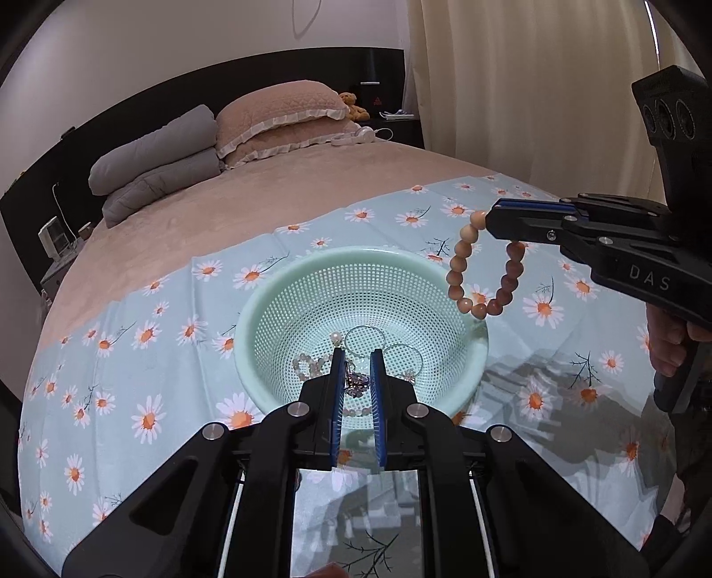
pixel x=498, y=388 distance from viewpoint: 23.4 centimeters
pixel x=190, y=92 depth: 96.8 centimeters
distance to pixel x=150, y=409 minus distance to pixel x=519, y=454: 17.5 centimeters
